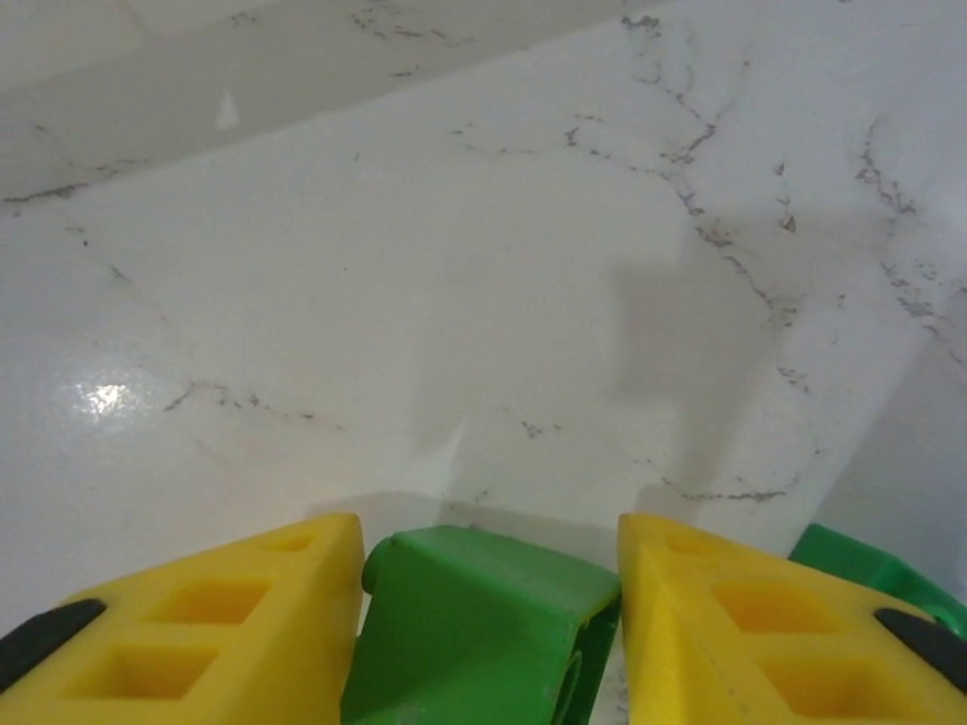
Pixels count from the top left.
Q: At what distance from the camera does the green eight-stud brick appear? Tell me briefly.
A: Estimated at 8 cm.
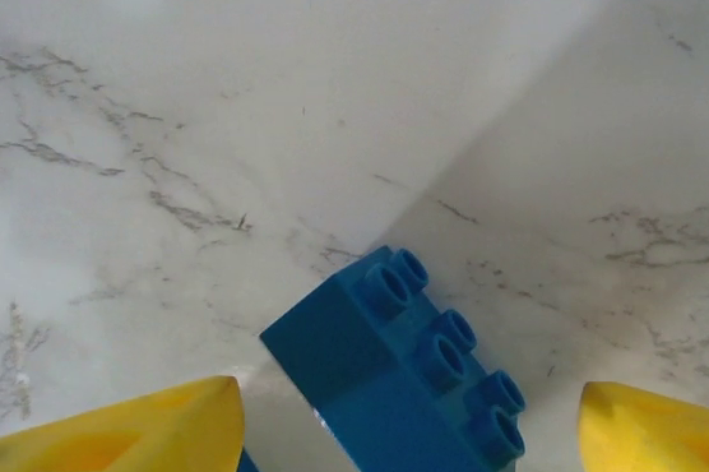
Q: At what distance from the camera does the blue lego at (408, 406) appear? Tell me briefly.
A: Estimated at 8 cm.
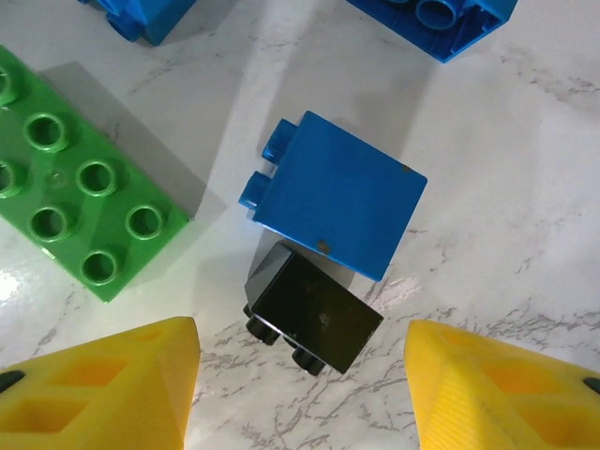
Q: At what distance from the camera does the black lego at (314, 320) appear? Tell me briefly.
A: Estimated at 10 cm.
